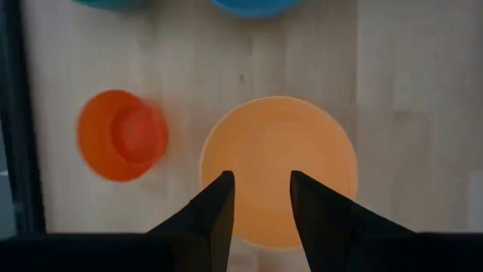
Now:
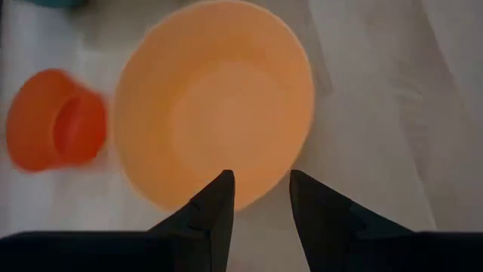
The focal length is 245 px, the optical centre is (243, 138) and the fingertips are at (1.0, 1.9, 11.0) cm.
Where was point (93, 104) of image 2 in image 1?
[154, 114]
